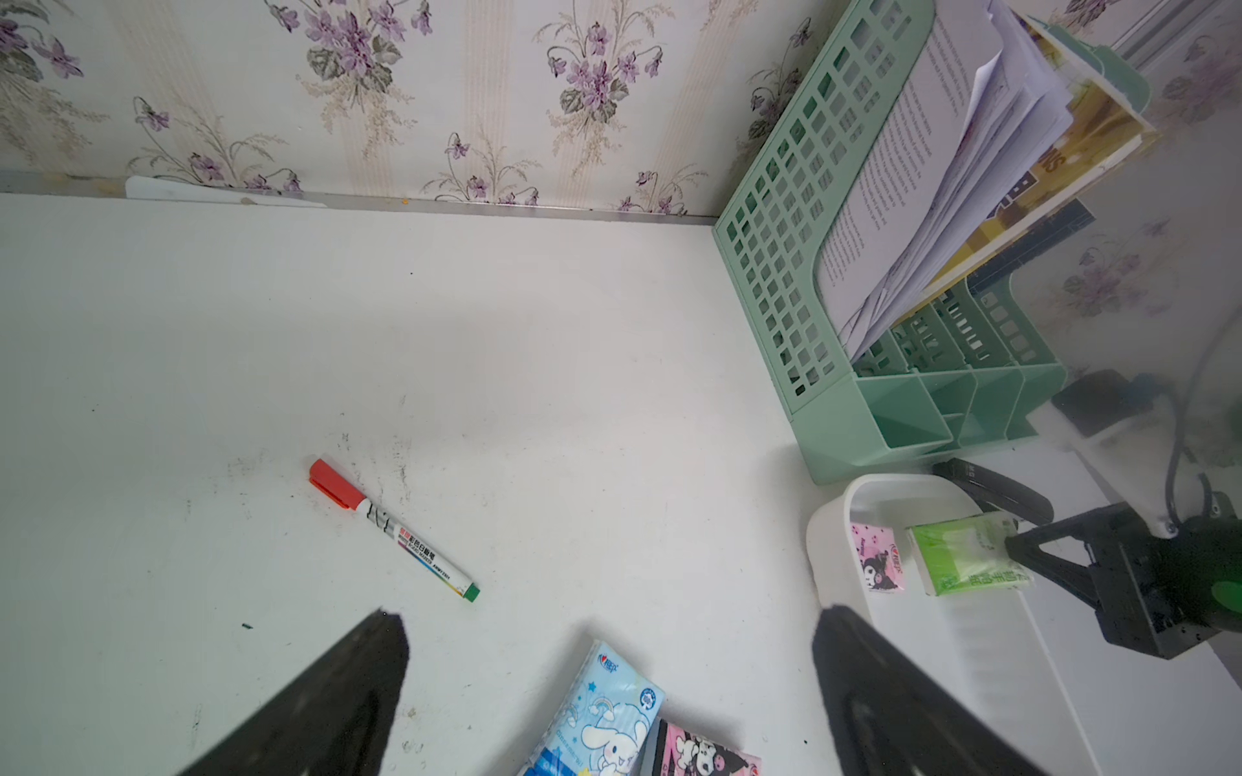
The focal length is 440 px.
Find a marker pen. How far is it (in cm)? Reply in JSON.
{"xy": [334, 486], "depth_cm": 30.1}
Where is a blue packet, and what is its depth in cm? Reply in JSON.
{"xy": [605, 718], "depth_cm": 27.0}
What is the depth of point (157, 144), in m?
0.373
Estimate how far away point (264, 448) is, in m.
0.307
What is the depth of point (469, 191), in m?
0.486
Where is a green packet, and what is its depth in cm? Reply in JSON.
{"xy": [964, 553], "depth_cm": 35.6}
